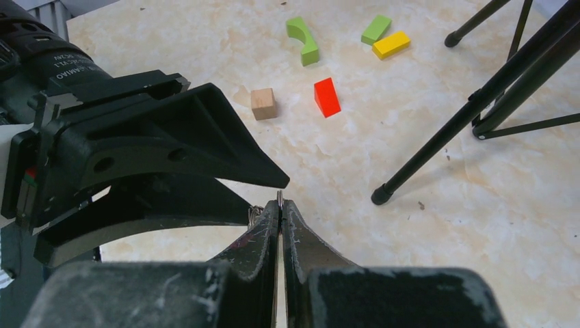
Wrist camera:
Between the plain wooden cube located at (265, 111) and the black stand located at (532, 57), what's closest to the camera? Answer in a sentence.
Of the plain wooden cube located at (265, 111) and the black stand located at (532, 57), the camera is closer to the black stand.
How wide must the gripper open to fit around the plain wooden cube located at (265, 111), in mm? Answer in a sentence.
The plain wooden cube located at (265, 111) is approximately 32 millimeters in width.
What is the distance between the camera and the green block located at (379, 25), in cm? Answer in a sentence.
From the lens, the green block located at (379, 25) is about 45 centimeters away.
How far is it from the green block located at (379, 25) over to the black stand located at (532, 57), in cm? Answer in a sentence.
The estimated distance from the black stand located at (532, 57) to the green block located at (379, 25) is 29 centimeters.
